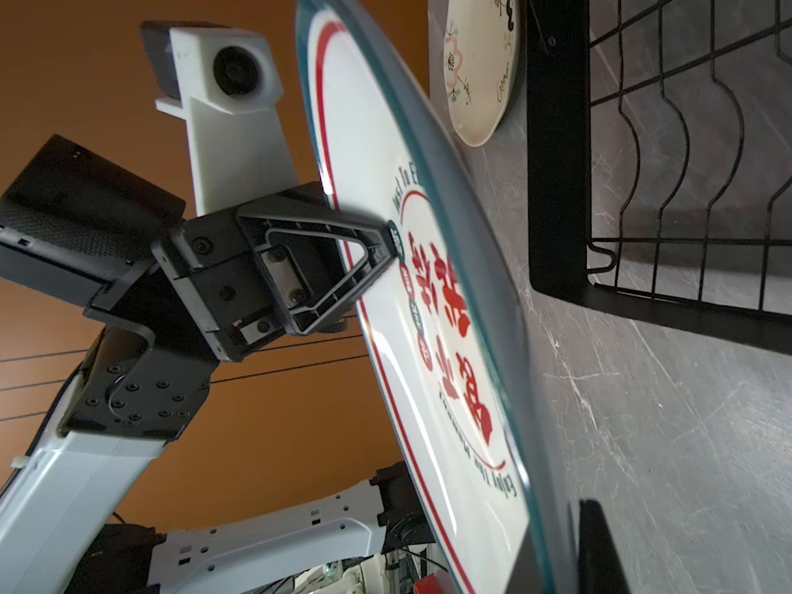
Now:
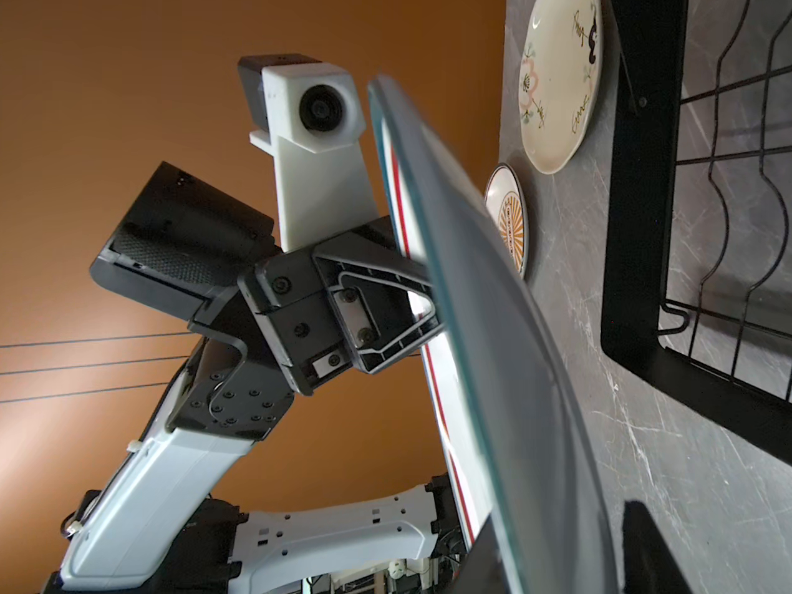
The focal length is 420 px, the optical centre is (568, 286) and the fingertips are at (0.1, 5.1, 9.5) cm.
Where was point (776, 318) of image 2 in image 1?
[686, 231]
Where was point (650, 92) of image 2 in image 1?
[558, 32]
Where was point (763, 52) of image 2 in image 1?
out of view
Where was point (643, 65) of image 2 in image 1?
[549, 5]
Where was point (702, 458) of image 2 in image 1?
[638, 389]
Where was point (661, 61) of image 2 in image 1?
[566, 1]
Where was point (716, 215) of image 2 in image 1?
[630, 151]
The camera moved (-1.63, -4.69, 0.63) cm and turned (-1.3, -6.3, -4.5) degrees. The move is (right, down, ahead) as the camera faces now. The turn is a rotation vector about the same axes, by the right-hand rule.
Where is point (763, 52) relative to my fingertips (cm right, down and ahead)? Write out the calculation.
In image 1: out of view, so can't triangulate
Depth ≈ 24.6 cm
Right of the camera ≈ 11.5 cm
Down from the camera ≈ -12.8 cm
From the fingertips = (right, down, depth) - fingertips = (11.5, -12.8, 24.6) - (0.1, 5.1, 9.5) = (11.4, -17.9, 15.1) cm
If I closed now, would that point be between the fingertips? no
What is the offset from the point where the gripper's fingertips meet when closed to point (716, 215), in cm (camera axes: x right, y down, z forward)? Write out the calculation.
In image 1: (630, 151)
Lens distortion: small, but non-square pixels can throw off triangulation
Depth ≈ 28.8 cm
Right of the camera ≈ 10.2 cm
Down from the camera ≈ -4.5 cm
From the fingertips = (right, down, depth) - fingertips = (10.2, -4.5, 28.8) - (0.1, 5.1, 9.5) = (10.1, -9.6, 19.3) cm
If I closed now, would that point be between the fingertips? no
